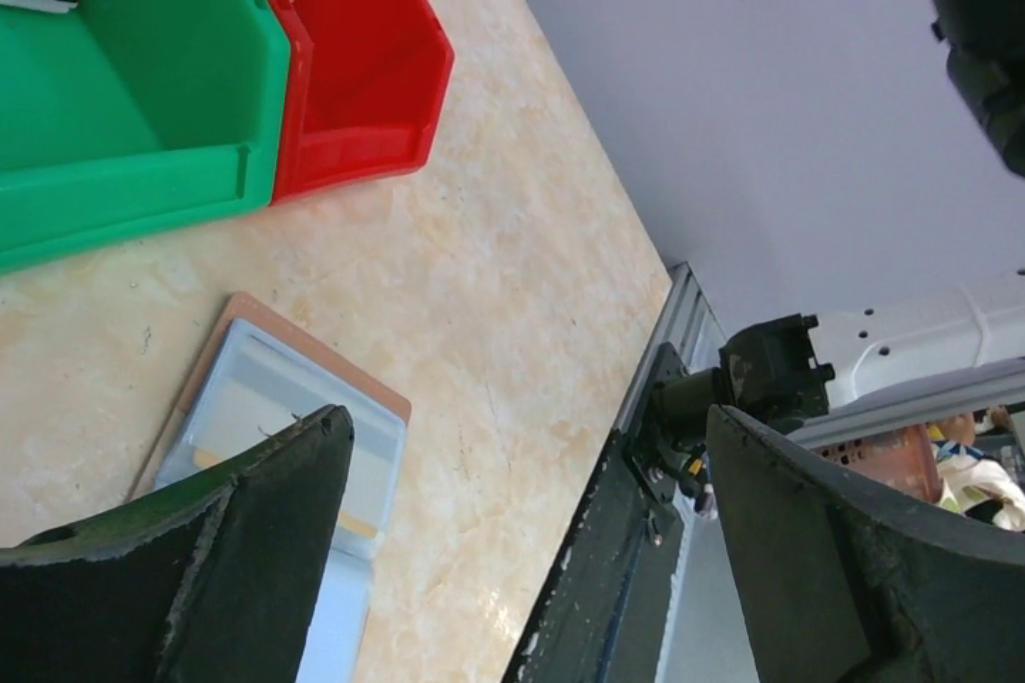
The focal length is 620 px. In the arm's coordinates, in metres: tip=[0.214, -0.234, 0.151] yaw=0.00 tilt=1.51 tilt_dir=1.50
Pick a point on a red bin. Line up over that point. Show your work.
Red bin: at (372, 53)
Where the gripper would land: (235, 538)
Gap right in the picture ≈ -0.019 m (measured parallel to the ground, though from here the point appears right of the landing spot)
Gap up in the picture ≈ 0.243 m
Picture right, in the arm's axes = (cos(yaw), sin(yaw)) = (cos(0.00), sin(0.00)) = (1.000, 0.000)
Picture up, in the arm's axes = (-sin(yaw), cos(yaw)) = (0.000, 1.000)
Move = gap right × picture right + gap up × picture up = -0.019 × (1.000, 0.000) + 0.243 × (0.000, 1.000) = (-0.019, 0.243) m
Goal = tip + move = (0.214, -0.234) + (-0.019, 0.243) = (0.195, 0.009) m
Distance to move = √((-0.019)² + 0.243²) = 0.244 m
Lined up before moving (within 0.02 m)? 0.244 ≥ 0.02, so no
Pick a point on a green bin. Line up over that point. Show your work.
Green bin: at (100, 110)
Where the gripper would land: (235, 538)
Gap right in the picture ≈ -0.102 m
Gap up in the picture ≈ 0.139 m
Picture right, in the arm's axes = (cos(yaw), sin(yaw)) = (cos(0.00), sin(0.00)) = (1.000, 0.000)
Picture up, in the arm's axes = (-sin(yaw), cos(yaw)) = (0.000, 1.000)
Move = gap right × picture right + gap up × picture up = -0.102 × (1.000, 0.000) + 0.139 × (0.000, 1.000) = (-0.102, 0.139) m
Goal = tip + move = (0.214, -0.234) + (-0.102, 0.139) = (0.112, -0.095) m
Distance to move = √((-0.102)² + 0.139²) = 0.172 m
Lined up before moving (within 0.02 m)? 0.172 ≥ 0.02, so no
